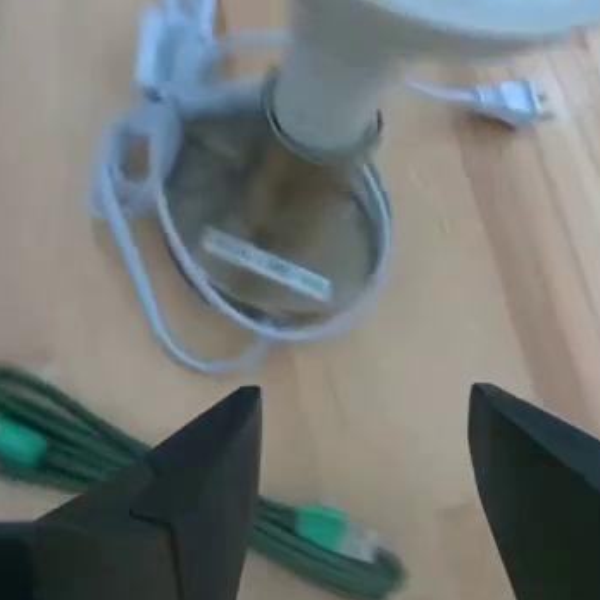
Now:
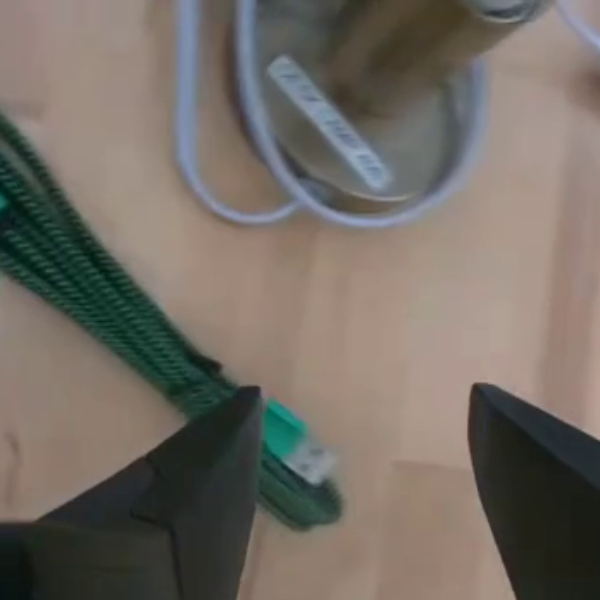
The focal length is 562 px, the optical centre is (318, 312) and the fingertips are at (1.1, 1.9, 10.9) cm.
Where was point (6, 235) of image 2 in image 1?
[54, 463]
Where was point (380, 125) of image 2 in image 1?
[305, 247]
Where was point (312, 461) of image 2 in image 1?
[361, 542]
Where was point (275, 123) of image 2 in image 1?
[219, 282]
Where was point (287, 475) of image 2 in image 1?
[343, 561]
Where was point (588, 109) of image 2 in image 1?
[476, 146]
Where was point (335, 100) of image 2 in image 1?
[260, 244]
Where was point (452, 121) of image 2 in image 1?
[366, 218]
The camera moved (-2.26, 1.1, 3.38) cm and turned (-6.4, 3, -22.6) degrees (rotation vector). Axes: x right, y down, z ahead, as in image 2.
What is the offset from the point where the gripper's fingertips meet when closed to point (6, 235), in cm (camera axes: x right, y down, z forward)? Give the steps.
Match in image 1: (54, 463)
Lens distortion: small
Without the rotation = (54, 463) rotated by (6.4, -3, 22.6) degrees = (-5, 283)
Shift in y = 283 - 235 = 48 px
Pixels from centre = 283 - 312 = -29 px
Depth = (focal length × move down - pixels from centre × move ahead) / shift = (562 × 1.1 - (-29) × 3.38) / 48 = (618.2 - (-98.02)) / 48 = 716.22 / 48 = 14.9 cm
Right of the camera = (x - centre x) × depth / focal length = (6 - 318) × 14.9 / 562 = -8.3 cm
Down from the camera = (y - centre y) × depth / focal length = (235 - 312) × 14.9 / 562 = -2.0 cm
Offset = (right, down, depth) - fingertips = (-8.3, -2.0, 14.9) - (1.1, 1.9, 10.9) = (-9.4, -3.9, 4.0) cm
If I closed now, would that point be between the fingertips? no
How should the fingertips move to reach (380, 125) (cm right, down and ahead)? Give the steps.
Match in image 1: (305, 247)
Lens distortion: small
Without the rotation = (305, 247) rotated by (6.4, -3, 22.6) degrees = (315, 178)
Shift in x = 315 - 380 = -65 px
Pixels from centre = 315 - 318 = -3 px
Depth = (focal length × move right - pixels from centre × move ahead) / shift = (562 × (-2.26) - (-3) × 3.38) / (-65) = (-1270.12 - (-10.14)) / (-65) = -1259.98 / (-65) = 19.4 cm
Right of the camera = (x - centre x) × depth / focal length = (380 - 318) × 19.4 / 562 = 2.1 cm
Down from the camera = (y - centre y) × depth / focal length = (125 - 312) × 19.4 / 562 = -6.5 cm
Offset = (right, down, depth) - fingertips = (2.1, -6.5, 19.4) - (1.1, 1.9, 10.9) = (1.0, -8.4, 8.5) cm
If I closed now, would that point be between the fingertips? no
